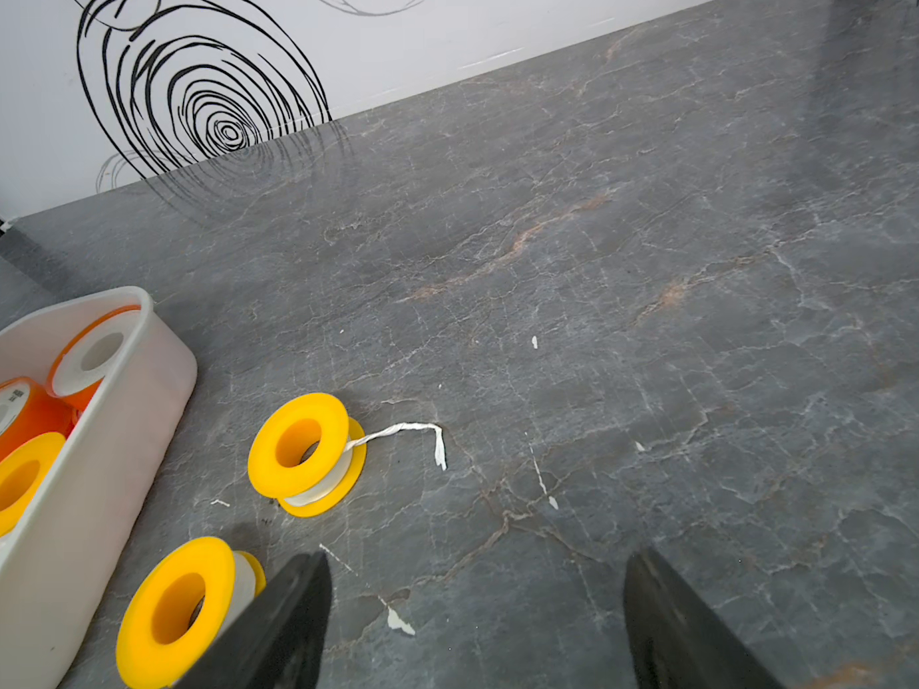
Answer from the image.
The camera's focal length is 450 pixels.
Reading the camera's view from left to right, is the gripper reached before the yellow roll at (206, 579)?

No

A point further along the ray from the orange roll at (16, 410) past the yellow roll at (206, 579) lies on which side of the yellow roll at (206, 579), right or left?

Right

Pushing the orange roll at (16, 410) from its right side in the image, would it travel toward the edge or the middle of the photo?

The edge

